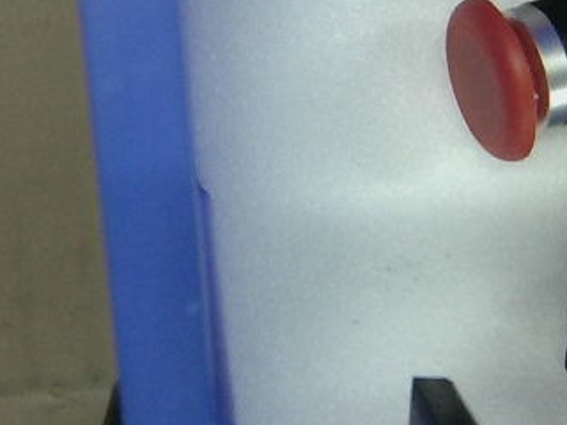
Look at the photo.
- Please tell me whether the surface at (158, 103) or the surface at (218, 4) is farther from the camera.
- My answer is the surface at (218, 4).
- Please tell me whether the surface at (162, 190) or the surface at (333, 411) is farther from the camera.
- My answer is the surface at (333, 411).
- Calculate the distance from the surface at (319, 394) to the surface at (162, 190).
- Roughly 15.5 centimetres.
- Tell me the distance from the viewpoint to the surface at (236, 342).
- Around 23.0 centimetres.
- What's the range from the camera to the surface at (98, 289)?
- Depth: 24.2 centimetres.
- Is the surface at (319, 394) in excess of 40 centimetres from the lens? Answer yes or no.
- No.
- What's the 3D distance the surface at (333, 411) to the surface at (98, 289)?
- About 7.6 centimetres, straight-line.
